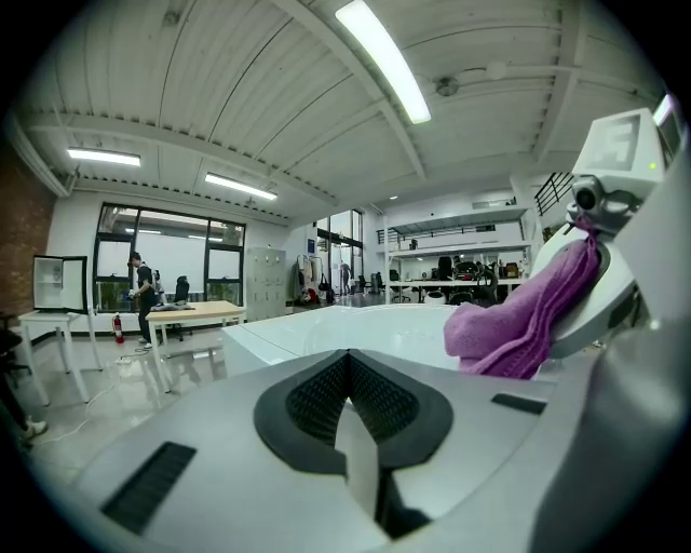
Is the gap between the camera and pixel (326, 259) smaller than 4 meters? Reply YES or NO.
NO
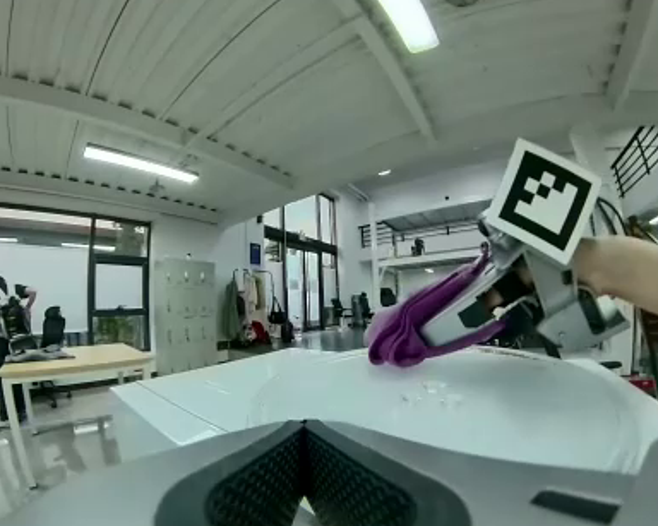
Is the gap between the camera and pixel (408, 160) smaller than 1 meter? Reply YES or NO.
NO
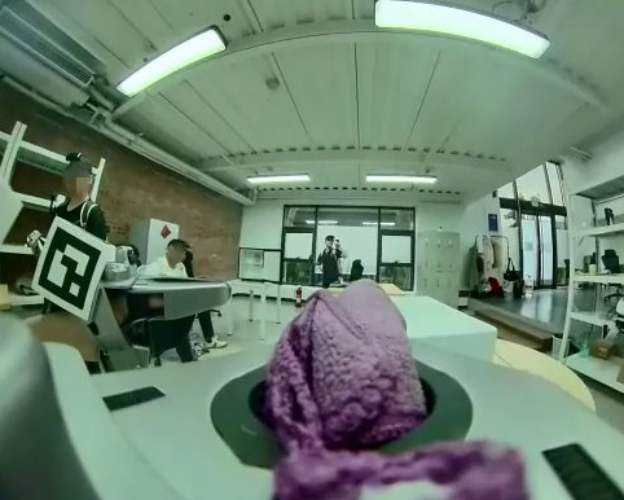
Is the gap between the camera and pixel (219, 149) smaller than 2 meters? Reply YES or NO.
NO
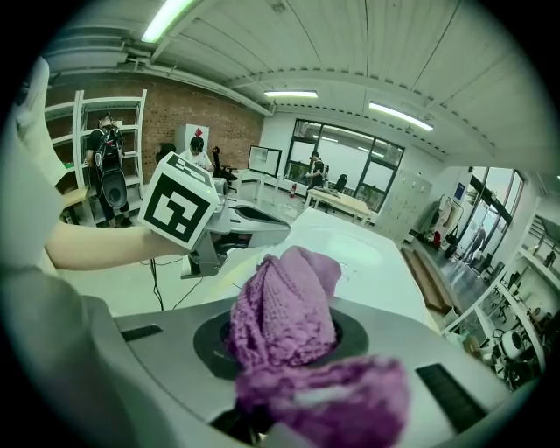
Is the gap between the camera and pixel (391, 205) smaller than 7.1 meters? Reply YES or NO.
YES
